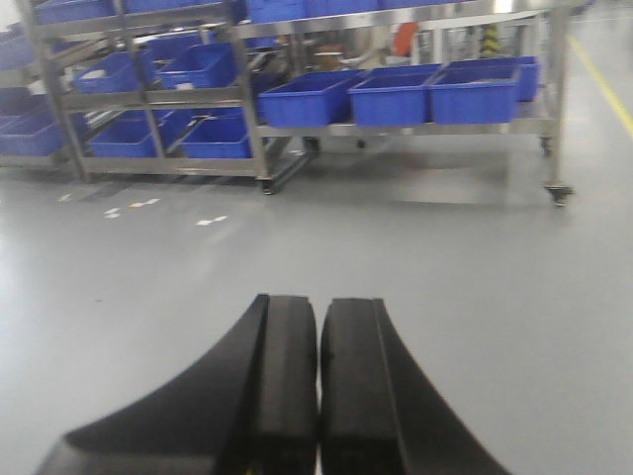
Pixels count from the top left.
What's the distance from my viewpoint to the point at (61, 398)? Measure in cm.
Estimated at 146.0 cm.
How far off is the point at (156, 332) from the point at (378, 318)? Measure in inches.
About 67.5 in.
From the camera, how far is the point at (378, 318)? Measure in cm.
Roughly 10.6 cm.
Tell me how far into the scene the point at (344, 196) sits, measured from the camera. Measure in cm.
257.1 cm from the camera.
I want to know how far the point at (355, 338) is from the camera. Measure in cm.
About 9.8 cm.
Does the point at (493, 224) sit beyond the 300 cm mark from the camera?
No.
